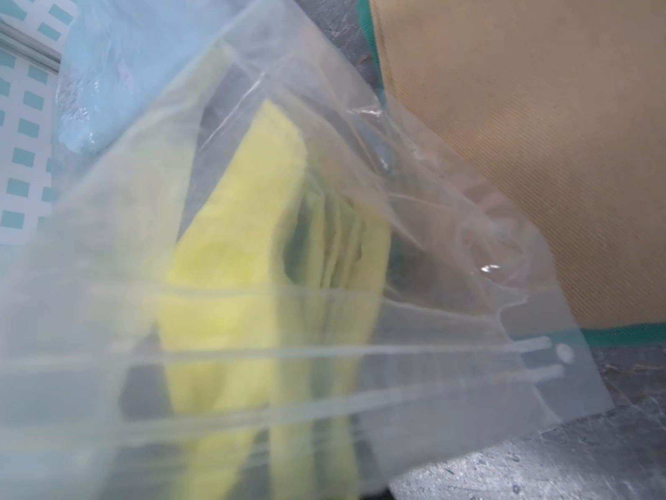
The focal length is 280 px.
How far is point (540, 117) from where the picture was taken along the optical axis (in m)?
0.131

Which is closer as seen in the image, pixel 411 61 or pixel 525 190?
pixel 525 190

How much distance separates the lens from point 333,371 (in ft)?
0.521

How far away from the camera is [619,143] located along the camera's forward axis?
120 mm

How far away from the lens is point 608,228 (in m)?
0.121

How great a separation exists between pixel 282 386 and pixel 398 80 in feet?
0.557

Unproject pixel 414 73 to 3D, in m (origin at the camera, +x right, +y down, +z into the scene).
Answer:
(0.044, -0.090, 0.153)

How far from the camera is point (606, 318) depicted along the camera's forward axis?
0.407 ft

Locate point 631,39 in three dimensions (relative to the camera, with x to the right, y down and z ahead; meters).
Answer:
(0.120, -0.079, 0.120)

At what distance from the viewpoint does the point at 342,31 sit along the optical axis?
26.6 cm

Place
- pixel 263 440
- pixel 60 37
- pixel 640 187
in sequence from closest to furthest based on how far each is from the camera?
pixel 263 440 → pixel 640 187 → pixel 60 37

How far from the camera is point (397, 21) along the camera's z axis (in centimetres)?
15.9

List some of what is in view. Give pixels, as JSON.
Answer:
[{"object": "crinkly transparent plastic vacuum bag", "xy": [219, 368]}]

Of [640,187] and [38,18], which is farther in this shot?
[38,18]

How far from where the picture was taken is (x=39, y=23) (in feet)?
1.598

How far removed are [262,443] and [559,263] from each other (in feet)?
0.446

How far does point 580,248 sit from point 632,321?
32mm
